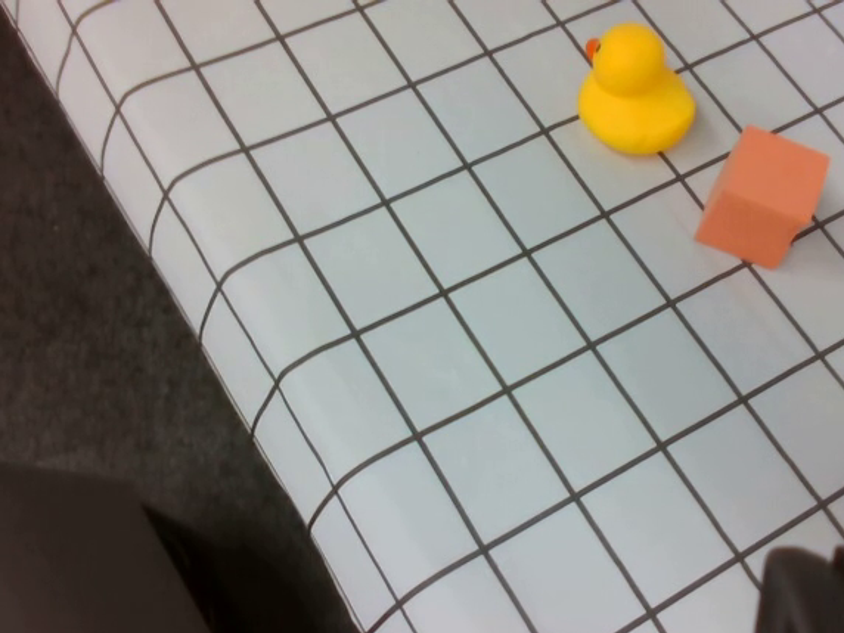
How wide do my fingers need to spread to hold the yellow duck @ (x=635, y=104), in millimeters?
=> 41 mm
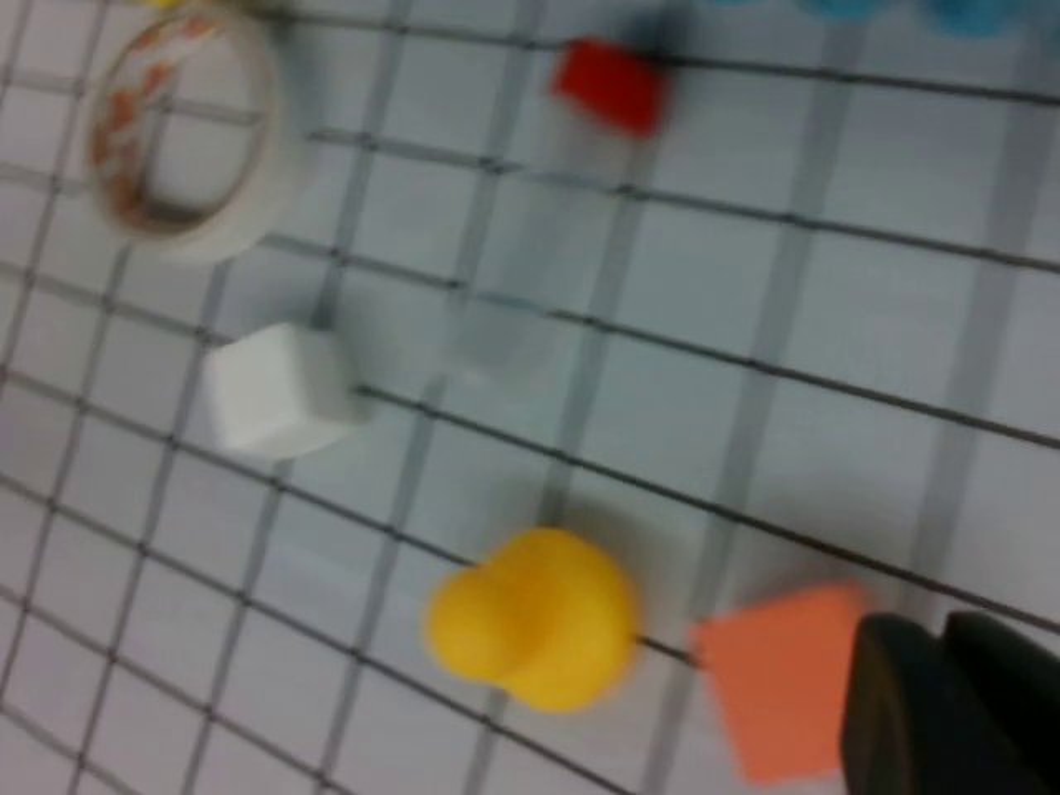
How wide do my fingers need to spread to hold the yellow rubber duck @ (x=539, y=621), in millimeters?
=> 53 mm
